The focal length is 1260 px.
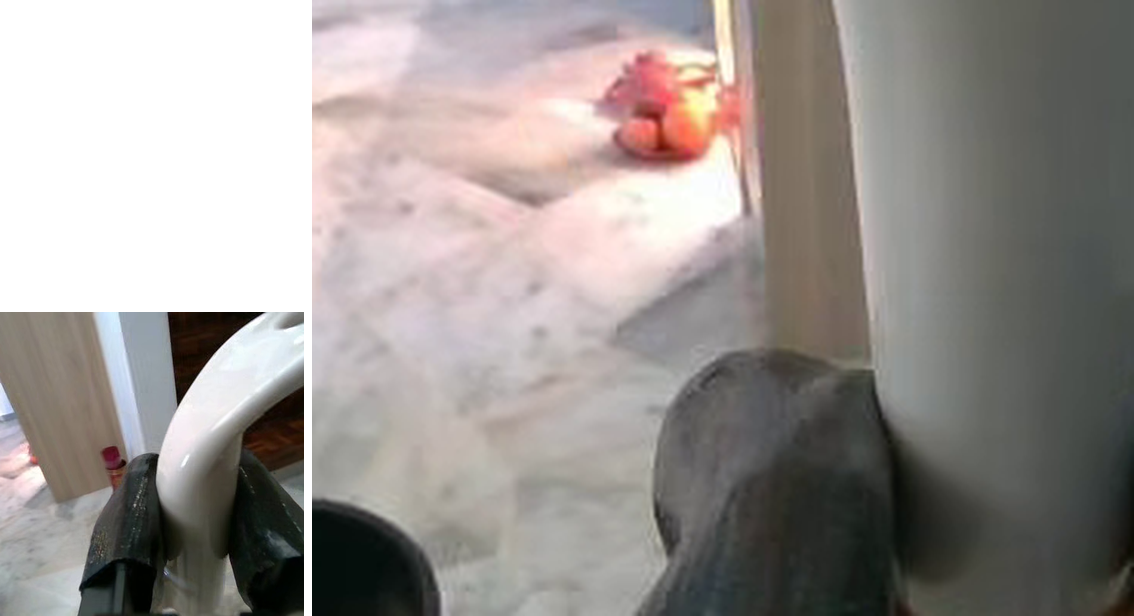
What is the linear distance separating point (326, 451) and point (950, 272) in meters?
1.419

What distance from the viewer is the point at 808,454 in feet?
0.265

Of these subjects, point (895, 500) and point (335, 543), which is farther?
point (335, 543)

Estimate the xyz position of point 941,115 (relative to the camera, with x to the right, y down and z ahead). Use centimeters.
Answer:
(1.3, -1.1, 7.2)

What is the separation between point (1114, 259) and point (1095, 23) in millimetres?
17

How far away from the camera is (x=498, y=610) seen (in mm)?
1191

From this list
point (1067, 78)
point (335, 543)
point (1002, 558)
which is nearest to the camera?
point (1067, 78)

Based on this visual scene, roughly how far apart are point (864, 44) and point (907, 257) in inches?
0.55

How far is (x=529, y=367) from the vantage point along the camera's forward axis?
1529 mm

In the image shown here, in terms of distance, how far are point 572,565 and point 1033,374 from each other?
119.0cm

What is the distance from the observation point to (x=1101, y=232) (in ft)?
0.247

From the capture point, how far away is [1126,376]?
0.271ft

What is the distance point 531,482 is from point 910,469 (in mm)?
1286

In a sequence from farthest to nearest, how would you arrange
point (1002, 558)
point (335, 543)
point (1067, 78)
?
1. point (335, 543)
2. point (1002, 558)
3. point (1067, 78)

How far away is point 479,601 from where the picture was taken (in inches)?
47.32

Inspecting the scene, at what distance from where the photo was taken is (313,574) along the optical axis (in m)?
0.928

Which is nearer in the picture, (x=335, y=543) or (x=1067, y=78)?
(x=1067, y=78)

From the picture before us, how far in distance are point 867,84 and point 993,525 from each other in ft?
0.110

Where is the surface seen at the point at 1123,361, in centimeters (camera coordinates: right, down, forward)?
(2.7, 0.4, 8.2)

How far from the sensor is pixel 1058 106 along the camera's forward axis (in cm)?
6.9

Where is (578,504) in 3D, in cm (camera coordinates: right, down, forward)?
(-14.3, 19.9, 131.0)

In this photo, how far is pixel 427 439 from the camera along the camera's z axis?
1.426 metres
